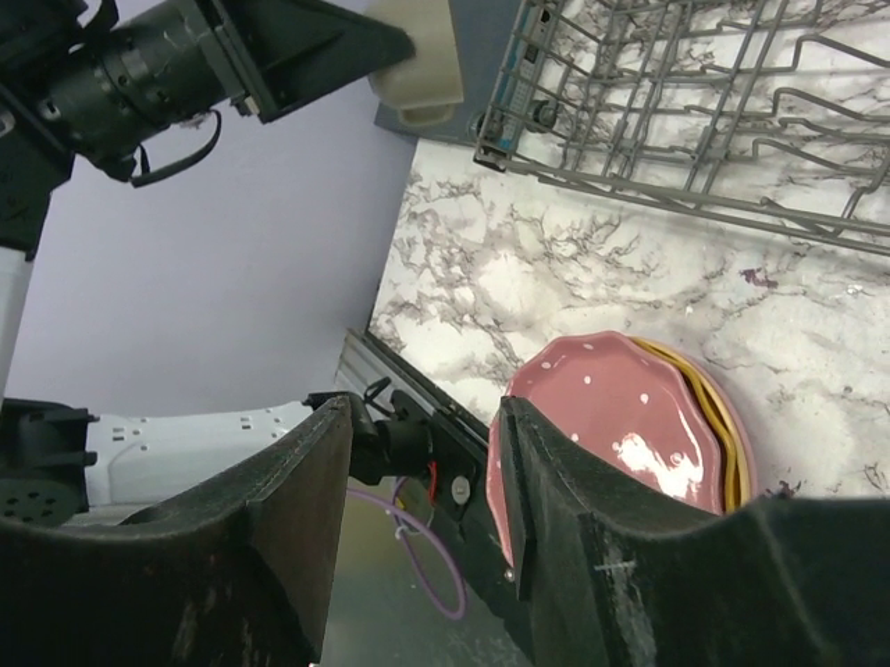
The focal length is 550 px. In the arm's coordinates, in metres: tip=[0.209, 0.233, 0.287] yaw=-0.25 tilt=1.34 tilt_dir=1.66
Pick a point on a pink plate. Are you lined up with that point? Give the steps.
Pink plate: at (607, 392)
Spot straight below the gripper: (844, 449)
Offset right in the picture ~ -0.119 m
Offset up in the picture ~ 0.048 m
Picture right, in the arm's axes = (cos(yaw), sin(yaw)) = (cos(-0.25), sin(-0.25)) = (0.969, -0.247)
Picture up, in the arm's axes = (-sin(yaw), cos(yaw)) = (0.247, 0.969)
Move = offset right * picture right + offset up * picture up = -0.119 * (0.969, -0.247) + 0.048 * (0.247, 0.969) = (-0.103, 0.076) m
Target = tip + move = (0.209, 0.233) + (-0.103, 0.076) = (0.106, 0.309) m
Distance to move = sqrt((-0.103)**2 + 0.076**2) = 0.128 m
Lined up (within 0.02 m)? 0.128 >= 0.02, so no
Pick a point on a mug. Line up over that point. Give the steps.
Mug: at (422, 86)
Spot straight below the gripper: (844, 449)
Offset right in the picture ~ -0.091 m
Offset up in the picture ~ 0.204 m
Picture right, in the arm's axes = (cos(yaw), sin(yaw)) = (cos(-0.25), sin(-0.25)) = (0.969, -0.247)
Picture up, in the arm's axes = (-sin(yaw), cos(yaw)) = (0.247, 0.969)
Move = offset right * picture right + offset up * picture up = -0.091 * (0.969, -0.247) + 0.204 * (0.247, 0.969) = (-0.038, 0.220) m
Target = tip + move = (0.209, 0.233) + (-0.038, 0.220) = (0.171, 0.453) m
Distance to move = sqrt((-0.038)**2 + 0.220**2) = 0.223 m
Lined up before moving (within 0.02 m)? 0.223 >= 0.02, so no
